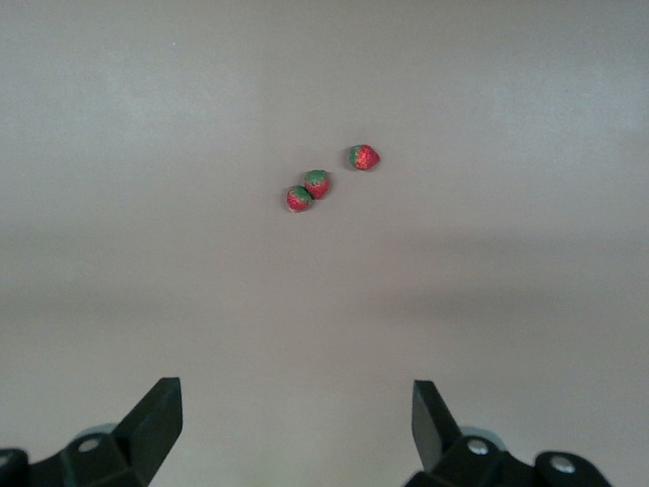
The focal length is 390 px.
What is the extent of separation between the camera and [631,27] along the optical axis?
0.48m

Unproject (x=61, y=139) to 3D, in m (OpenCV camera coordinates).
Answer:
(-0.344, -0.137, 0.504)

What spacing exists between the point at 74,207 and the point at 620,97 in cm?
72.9

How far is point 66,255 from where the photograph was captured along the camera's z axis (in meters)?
0.54

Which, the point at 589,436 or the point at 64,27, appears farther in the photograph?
the point at 589,436

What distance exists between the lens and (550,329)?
57.2cm

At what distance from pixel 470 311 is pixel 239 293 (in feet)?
1.08

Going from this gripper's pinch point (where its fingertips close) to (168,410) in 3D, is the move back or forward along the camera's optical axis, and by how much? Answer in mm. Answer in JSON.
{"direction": "back", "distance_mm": 27}

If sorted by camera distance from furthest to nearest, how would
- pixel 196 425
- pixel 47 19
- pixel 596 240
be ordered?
pixel 196 425
pixel 596 240
pixel 47 19

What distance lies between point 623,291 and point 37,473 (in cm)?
67.9

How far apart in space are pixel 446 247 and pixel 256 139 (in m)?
0.29

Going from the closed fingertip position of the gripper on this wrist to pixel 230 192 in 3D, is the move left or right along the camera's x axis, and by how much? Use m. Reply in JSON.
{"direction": "left", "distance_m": 0.118}

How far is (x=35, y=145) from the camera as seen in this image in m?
0.51

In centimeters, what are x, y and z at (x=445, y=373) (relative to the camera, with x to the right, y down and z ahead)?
(17.8, 19.3, 58.7)

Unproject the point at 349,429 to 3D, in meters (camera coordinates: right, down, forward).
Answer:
(0.035, 0.287, 0.608)

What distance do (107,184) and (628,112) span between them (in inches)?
26.99

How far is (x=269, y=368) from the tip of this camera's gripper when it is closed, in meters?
0.44

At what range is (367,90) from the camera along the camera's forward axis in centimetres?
49.6

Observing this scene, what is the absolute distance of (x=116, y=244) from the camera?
1.759ft

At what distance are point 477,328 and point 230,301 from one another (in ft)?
1.18

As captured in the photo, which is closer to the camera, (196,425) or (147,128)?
(147,128)

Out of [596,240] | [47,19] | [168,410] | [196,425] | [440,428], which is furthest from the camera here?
[196,425]

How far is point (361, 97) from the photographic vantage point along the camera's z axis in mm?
498

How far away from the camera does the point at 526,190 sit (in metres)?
0.53

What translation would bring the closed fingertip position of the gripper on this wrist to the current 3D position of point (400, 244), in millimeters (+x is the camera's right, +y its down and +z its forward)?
(111, -61, 378)

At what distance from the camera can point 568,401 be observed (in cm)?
60.0

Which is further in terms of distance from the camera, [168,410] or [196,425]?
[196,425]
